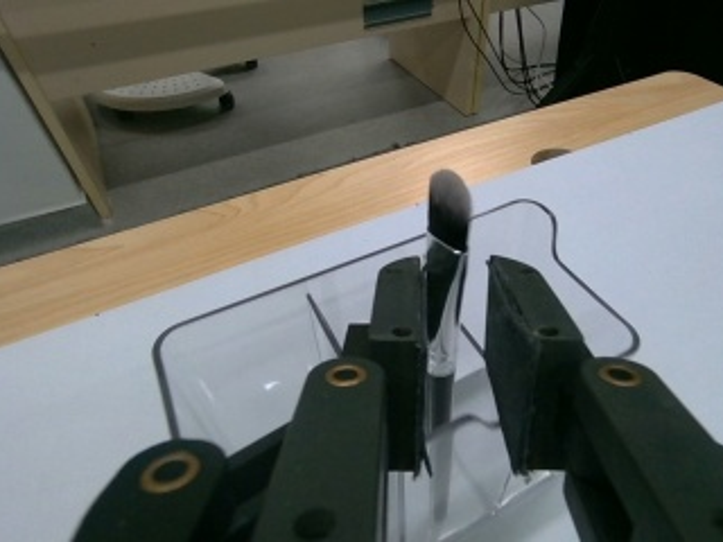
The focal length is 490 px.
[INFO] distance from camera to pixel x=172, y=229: 36.2 cm
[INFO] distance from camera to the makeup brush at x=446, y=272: 9.5 cm
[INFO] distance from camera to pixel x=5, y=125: 113.6 cm
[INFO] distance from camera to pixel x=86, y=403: 24.2 cm
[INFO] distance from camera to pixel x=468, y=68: 158.5 cm
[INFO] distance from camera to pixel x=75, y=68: 115.1 cm
